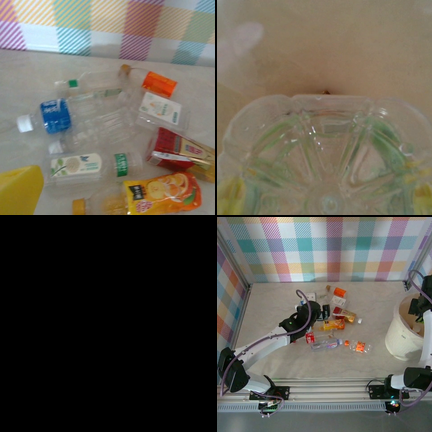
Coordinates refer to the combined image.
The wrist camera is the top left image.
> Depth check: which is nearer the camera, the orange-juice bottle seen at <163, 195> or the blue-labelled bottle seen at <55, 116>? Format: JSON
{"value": "orange-juice bottle"}
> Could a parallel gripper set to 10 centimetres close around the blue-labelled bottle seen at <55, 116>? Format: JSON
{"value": true}
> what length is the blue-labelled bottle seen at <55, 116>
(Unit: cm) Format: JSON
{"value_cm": 15.6}
